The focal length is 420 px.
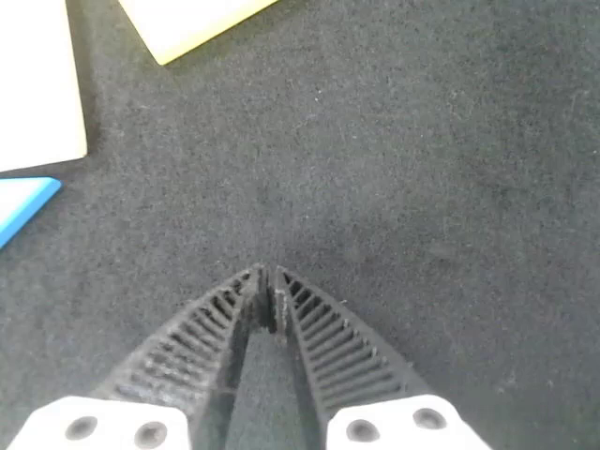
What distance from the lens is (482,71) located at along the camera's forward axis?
0.142 meters

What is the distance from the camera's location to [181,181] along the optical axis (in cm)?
13.8

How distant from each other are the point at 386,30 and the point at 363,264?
3.07 inches

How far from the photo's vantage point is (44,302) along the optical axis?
13.5 centimetres

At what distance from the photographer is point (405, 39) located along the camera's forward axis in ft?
0.466

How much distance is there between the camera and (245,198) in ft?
0.452

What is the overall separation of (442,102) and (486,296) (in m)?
0.065

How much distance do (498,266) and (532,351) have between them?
0.094 feet

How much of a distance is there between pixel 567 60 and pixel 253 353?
14.2 centimetres

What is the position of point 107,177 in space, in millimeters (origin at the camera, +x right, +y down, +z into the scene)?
(-60, -13, 137)

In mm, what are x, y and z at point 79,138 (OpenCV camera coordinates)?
(-69, -26, 137)

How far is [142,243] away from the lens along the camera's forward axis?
0.136 metres

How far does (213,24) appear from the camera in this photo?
141mm

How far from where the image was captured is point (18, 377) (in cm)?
13.3

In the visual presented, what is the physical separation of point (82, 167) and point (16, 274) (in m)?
0.040

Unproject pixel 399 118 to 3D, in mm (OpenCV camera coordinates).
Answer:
(35, -33, 140)

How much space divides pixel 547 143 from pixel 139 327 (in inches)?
5.71

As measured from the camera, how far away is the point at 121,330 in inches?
5.30
